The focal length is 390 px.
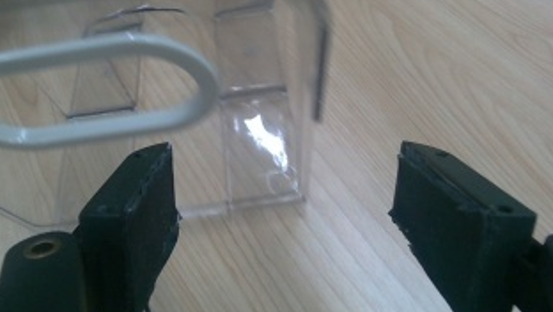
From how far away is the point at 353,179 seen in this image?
0.212 metres

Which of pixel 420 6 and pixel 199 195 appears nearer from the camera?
pixel 199 195

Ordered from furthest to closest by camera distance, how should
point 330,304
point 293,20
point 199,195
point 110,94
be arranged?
point 293,20, point 110,94, point 199,195, point 330,304

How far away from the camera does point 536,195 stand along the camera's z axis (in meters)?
0.202

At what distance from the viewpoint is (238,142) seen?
0.747 ft

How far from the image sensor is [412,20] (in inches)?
10.41

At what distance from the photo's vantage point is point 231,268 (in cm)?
19.3

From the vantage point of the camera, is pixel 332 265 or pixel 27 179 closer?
pixel 332 265

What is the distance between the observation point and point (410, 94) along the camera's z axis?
23.6 centimetres

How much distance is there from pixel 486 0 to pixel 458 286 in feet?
0.839

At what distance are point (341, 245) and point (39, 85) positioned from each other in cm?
23.1

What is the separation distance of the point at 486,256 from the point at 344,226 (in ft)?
0.427

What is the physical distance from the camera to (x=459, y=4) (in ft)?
0.881

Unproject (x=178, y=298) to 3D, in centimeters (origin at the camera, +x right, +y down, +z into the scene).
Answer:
(-4.9, 7.0, 18.8)

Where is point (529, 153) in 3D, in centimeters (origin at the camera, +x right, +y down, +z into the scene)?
(13.4, -0.2, 21.3)

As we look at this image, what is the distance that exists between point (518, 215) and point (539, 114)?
0.623ft

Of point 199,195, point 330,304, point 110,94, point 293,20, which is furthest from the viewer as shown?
point 293,20

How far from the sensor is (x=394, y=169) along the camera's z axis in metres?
0.214

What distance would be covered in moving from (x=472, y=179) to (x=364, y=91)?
16.2cm

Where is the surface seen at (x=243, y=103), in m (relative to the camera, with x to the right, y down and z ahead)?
(-0.021, -0.033, 0.241)

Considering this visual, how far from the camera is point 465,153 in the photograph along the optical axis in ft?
0.706

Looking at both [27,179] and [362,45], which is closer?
[27,179]

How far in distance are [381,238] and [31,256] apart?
16.5 centimetres
